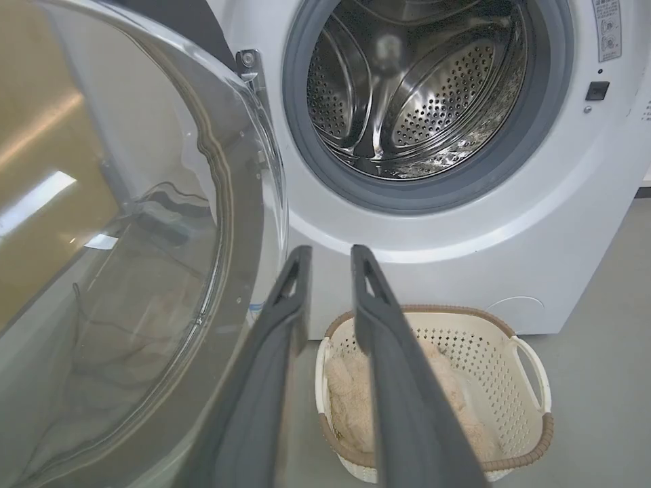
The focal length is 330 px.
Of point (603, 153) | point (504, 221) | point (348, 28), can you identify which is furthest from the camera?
point (348, 28)

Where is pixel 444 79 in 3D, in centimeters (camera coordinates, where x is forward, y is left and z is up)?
(65.2, -24.1, 33.5)

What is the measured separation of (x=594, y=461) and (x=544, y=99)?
1.776 feet

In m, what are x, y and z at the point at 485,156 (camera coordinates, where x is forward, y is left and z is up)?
(0.451, -0.224, 0.123)

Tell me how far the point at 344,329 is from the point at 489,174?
0.326 meters

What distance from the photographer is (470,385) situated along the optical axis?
1.942 ft

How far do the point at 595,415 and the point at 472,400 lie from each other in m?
0.201

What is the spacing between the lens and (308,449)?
0.547 meters

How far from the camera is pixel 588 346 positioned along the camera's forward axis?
628mm

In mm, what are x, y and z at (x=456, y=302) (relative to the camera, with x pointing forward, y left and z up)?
(577, -229, -104)

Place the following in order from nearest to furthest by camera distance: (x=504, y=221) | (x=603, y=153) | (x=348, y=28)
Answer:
(x=603, y=153)
(x=504, y=221)
(x=348, y=28)

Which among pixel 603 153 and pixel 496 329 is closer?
pixel 603 153

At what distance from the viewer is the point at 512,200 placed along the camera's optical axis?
0.466m

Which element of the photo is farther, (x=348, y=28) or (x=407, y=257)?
(x=348, y=28)

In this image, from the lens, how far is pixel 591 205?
0.442m

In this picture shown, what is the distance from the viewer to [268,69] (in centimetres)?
38.2

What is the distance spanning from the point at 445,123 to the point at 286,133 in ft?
1.324

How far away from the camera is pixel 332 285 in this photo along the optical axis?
56.8cm

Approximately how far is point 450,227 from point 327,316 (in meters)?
0.274

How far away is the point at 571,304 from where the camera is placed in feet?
1.877

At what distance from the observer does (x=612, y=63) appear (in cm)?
34.7

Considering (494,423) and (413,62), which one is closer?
(494,423)

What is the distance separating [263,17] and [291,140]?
14.0 cm
